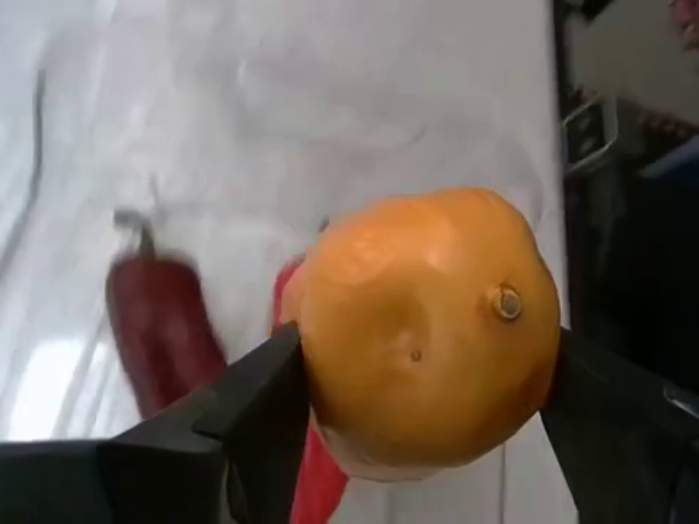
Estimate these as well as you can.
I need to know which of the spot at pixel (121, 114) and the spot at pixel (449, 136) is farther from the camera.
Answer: spot at pixel (449, 136)
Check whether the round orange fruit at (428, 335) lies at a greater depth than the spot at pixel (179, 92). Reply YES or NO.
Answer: NO
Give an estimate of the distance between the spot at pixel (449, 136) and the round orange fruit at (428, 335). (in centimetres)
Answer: 25.9
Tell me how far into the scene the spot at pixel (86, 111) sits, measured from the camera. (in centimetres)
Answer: 25.4
